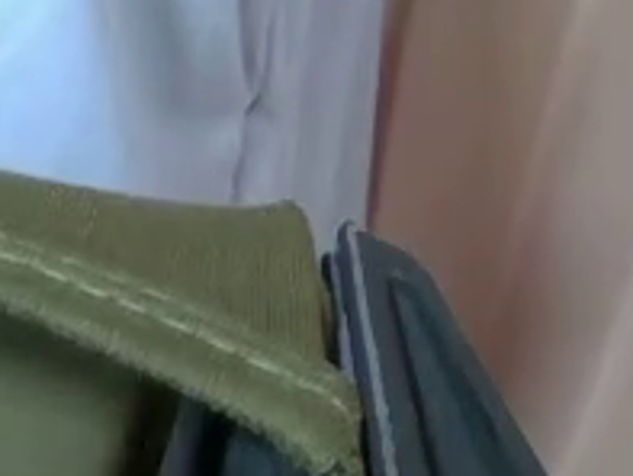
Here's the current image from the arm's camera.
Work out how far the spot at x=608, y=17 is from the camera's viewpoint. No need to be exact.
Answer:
55cm
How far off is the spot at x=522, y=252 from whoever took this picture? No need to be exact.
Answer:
63cm
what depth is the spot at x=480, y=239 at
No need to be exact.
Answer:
63cm
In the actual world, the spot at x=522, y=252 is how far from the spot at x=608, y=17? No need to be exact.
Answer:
15cm
